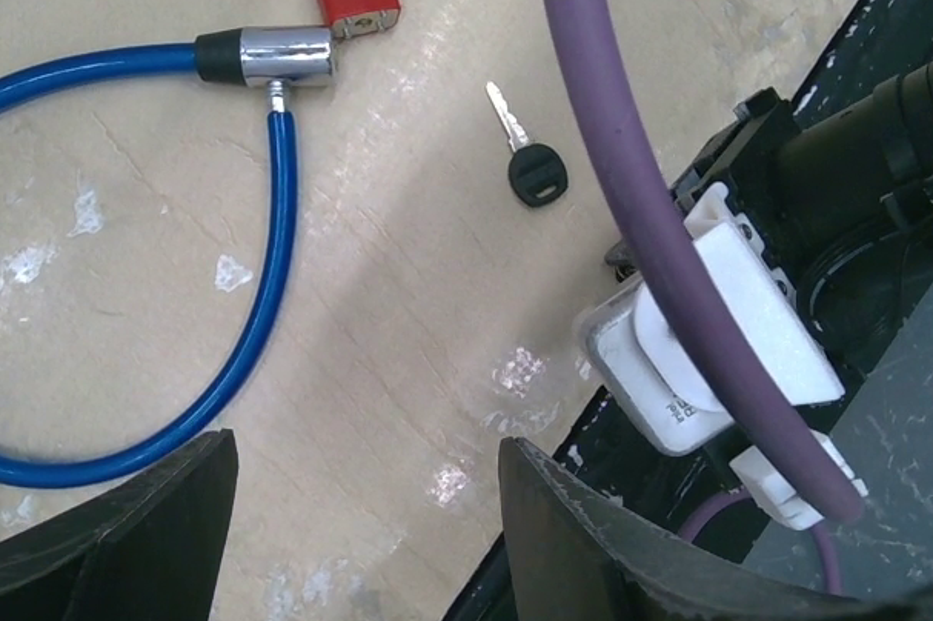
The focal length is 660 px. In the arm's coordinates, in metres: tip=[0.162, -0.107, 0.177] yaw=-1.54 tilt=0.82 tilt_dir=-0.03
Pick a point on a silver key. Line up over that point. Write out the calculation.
Silver key: pixel (518, 140)
Where the gripper would land: (354, 382)
Offset right in the image ≈ 0.078 m
Offset up in the image ≈ 0.117 m
Image right, in the arm's axes = (cos(yaw), sin(yaw)) = (cos(-1.54), sin(-1.54)) = (0.031, -1.000)
Image up, in the arm's axes = (-sin(yaw), cos(yaw)) = (1.000, 0.031)
Move = offset right × image right + offset up × image up = 0.078 × (0.031, -1.000) + 0.117 × (1.000, 0.031) = (0.119, -0.074) m
Goal = tip + move = (0.162, -0.107) + (0.119, -0.074) = (0.281, -0.181) m
Length of the move = √(0.119² + (-0.074)²) = 0.140 m
Lined up before moving (within 0.02 m)? 0.140 ≥ 0.02, so no
